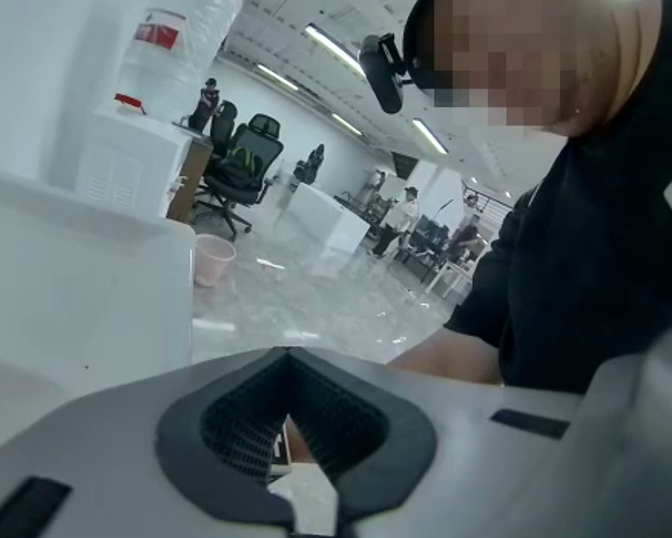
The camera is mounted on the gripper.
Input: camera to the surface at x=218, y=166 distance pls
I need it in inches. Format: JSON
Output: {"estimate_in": 73.3}
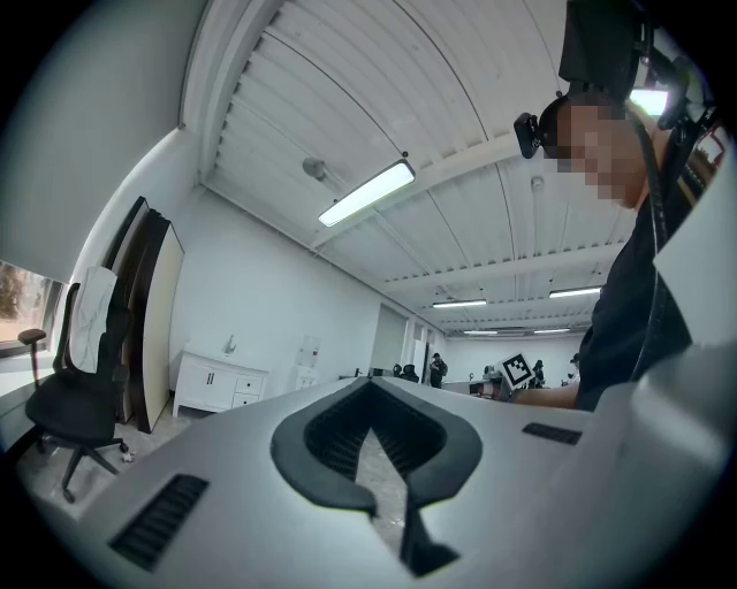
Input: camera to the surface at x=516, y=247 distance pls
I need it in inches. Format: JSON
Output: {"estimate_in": 80.8}
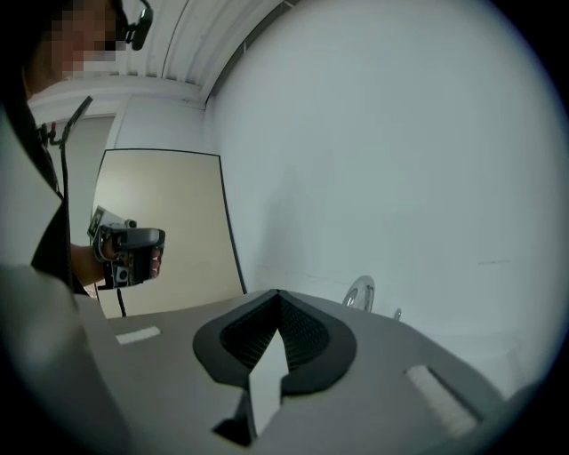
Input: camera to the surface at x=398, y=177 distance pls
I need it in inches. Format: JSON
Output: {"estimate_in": 10.1}
